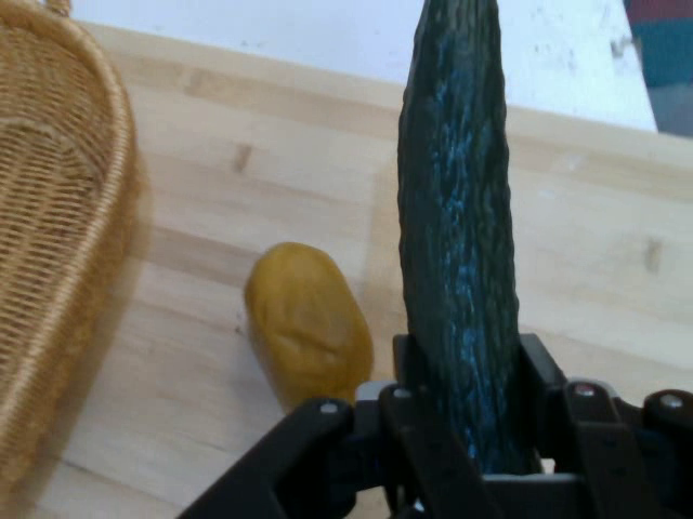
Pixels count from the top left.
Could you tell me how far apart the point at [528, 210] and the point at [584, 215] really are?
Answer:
The distance separating the point at [528, 210] and the point at [584, 215] is roughly 3.0 cm.
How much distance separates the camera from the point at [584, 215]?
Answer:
The range from the camera to the point at [584, 215] is 37.2 cm.
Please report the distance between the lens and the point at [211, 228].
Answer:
The distance between the lens and the point at [211, 228] is 39.7 cm.
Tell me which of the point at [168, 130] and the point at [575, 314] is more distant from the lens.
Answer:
In terms of distance to the camera, between the point at [168, 130] and the point at [575, 314] the larger belongs to the point at [168, 130].
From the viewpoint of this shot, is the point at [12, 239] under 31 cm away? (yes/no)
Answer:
No
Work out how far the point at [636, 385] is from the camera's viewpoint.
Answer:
The estimated depth of the point at [636, 385] from the camera is 33.0 cm.
